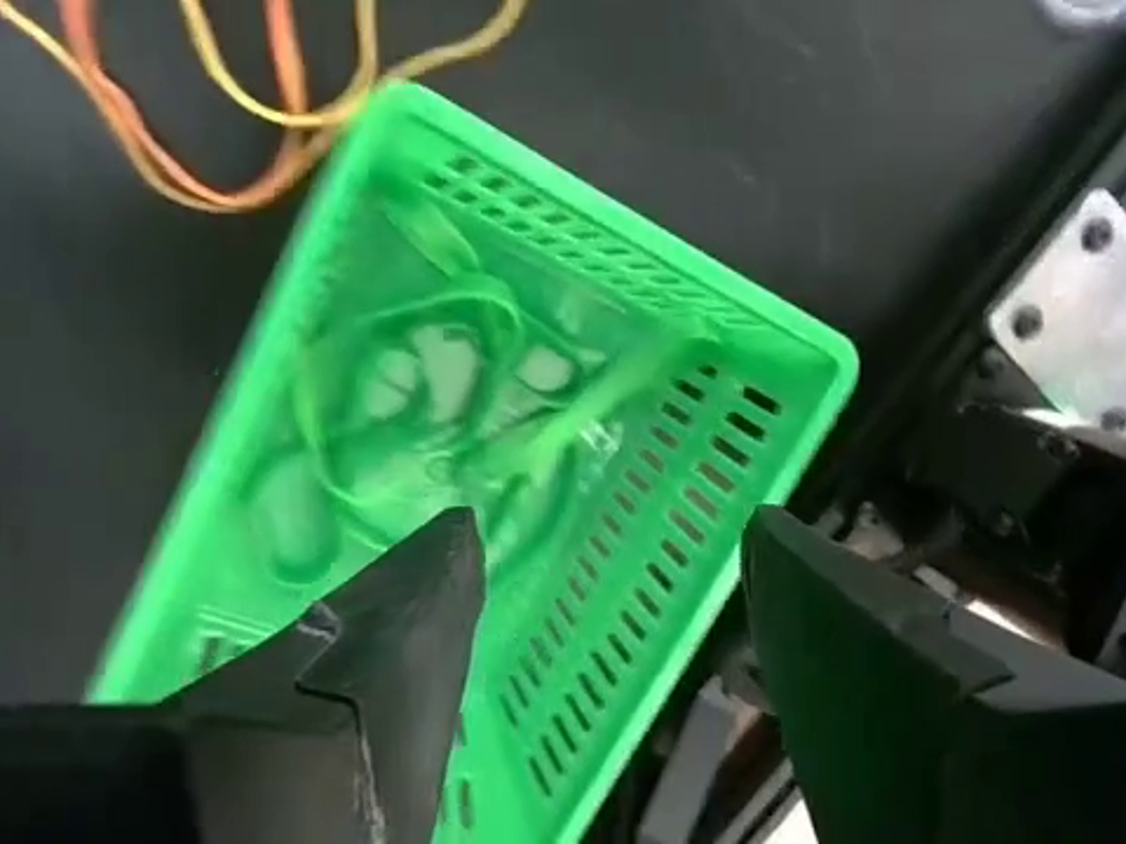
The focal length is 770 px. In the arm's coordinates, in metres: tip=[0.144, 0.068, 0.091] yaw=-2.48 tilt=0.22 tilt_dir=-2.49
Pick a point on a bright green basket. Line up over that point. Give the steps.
Bright green basket: at (507, 423)
Spot straight below the gripper: (513, 363)
Error right in the image ≈ -0.002 m
Error up in the image ≈ -0.017 m
Image right, in the arm's axes = (cos(yaw), sin(yaw)) = (cos(-2.48), sin(-2.48)) = (-0.789, -0.614)
Image up, in the arm's axes = (-sin(yaw), cos(yaw)) = (0.614, -0.789)
Move = error right × image right + error up × image up = -0.002 × (-0.789, -0.614) + (-0.017) × (0.614, -0.789) = (-0.009, 0.015) m
Target = tip + move = (0.144, 0.068) + (-0.009, 0.015) = (0.135, 0.083) m
Distance to move = √((-0.009)² + 0.015²) = 0.017 m
Lined up already (within 0.02 m)? 0.017 < 0.02, so yes
